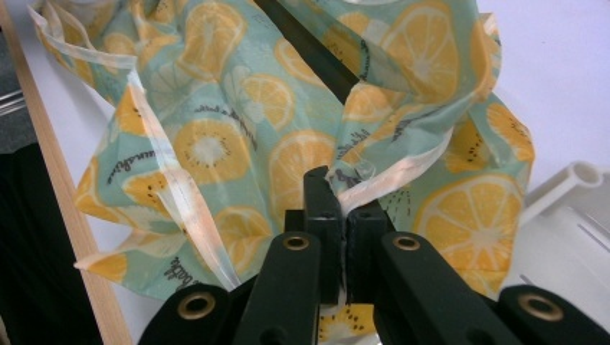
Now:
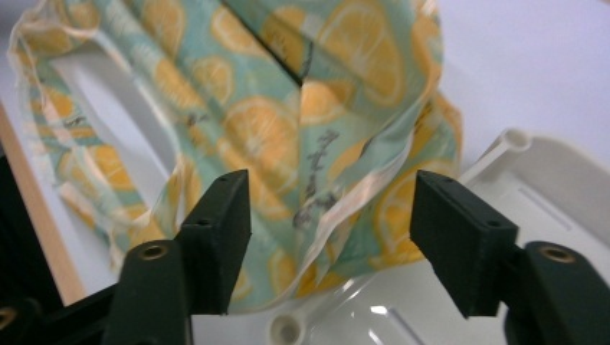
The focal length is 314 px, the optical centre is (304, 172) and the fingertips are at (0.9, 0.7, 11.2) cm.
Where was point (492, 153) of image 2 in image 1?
[560, 187]
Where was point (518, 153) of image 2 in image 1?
[587, 189]
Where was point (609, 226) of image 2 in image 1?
out of view
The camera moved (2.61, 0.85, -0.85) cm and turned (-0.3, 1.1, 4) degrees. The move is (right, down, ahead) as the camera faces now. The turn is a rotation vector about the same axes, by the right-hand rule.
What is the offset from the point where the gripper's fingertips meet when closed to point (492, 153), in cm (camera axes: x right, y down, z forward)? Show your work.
In image 1: (560, 187)
Lens distortion: small
Without the rotation = (560, 187) rotated by (0.3, -1.1, -4) degrees = (550, 168)
Shift in x = 550 - 492 = 58 px
Pixels from centre = 550 - 304 = 246 px
Depth = (focal length × move right - pixels from centre × move ahead) / shift = (314 × 2.61 - 246 × (-0.85)) / 58 = (819.54 - (-209.1)) / 58 = 1028.64 / 58 = 17.7 cm
Right of the camera = (x - centre x) × depth / focal length = (492 - 304) × 17.7 / 314 = 10.6 cm
Down from the camera = (y - centre y) × depth / focal length = (153 - 172) × 17.7 / 314 = -1.1 cm
Offset = (right, down, depth) - fingertips = (10.6, -1.1, 17.7) - (0.9, 0.7, 11.2) = (9.7, -1.8, 6.5) cm
Between the fingers? no
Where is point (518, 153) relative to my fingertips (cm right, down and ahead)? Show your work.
In image 1: (587, 189)
Lens distortion: small
Without the rotation = (587, 189) rotated by (0.3, -1.1, -4) degrees = (577, 168)
Shift in x = 577 - 518 = 59 px
Pixels from centre = 577 - 304 = 273 px
Depth = (focal length × move right - pixels from centre × move ahead) / shift = (314 × 2.61 - 273 × (-0.85)) / 59 = (819.54 - (-232.05)) / 59 = 1051.59 / 59 = 17.8 cm
Right of the camera ≈ 12.3 cm
Down from the camera ≈ -1.1 cm
Offset = (right, down, depth) - fingertips = (12.3, -1.1, 17.8) - (0.9, 0.7, 11.2) = (11.4, -1.8, 6.6) cm
Between the fingers? no
